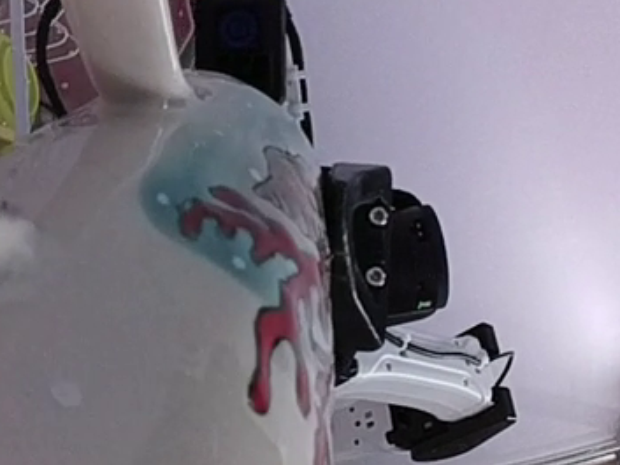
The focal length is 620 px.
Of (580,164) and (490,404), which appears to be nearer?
(490,404)

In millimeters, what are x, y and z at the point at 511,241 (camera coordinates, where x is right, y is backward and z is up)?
(285, -846, -11)

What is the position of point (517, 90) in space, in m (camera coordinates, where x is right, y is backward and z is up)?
(0.281, -0.794, 0.191)

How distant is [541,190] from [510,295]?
15.7 centimetres

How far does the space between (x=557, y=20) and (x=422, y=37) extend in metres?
0.194

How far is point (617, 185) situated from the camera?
2.703 ft

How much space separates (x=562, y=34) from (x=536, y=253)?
0.308 m

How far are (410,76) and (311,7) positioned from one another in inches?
6.10

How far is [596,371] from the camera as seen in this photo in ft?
2.940

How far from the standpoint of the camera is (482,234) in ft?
2.769

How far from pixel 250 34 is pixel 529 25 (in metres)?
0.655

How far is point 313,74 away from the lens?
2.597ft

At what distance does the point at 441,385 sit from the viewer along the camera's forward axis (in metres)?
0.422

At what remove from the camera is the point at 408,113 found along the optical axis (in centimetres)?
80.4

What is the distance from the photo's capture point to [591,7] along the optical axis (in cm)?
76.5

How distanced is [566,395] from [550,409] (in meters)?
0.034

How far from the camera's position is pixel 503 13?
2.523ft

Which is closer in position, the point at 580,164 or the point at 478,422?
the point at 478,422

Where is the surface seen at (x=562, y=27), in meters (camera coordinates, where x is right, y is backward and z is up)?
(0.348, -0.772, 0.279)

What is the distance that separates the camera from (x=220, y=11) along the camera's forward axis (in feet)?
0.775
